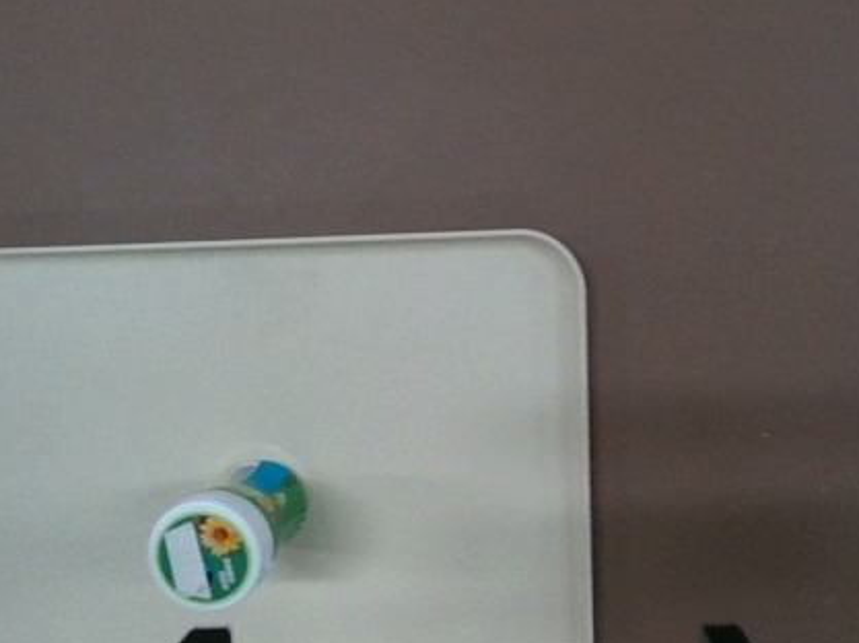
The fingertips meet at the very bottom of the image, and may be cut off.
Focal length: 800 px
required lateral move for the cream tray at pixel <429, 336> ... Left.
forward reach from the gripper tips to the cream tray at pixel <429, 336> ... 11.4 inches.
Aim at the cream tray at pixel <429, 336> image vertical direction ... Up.
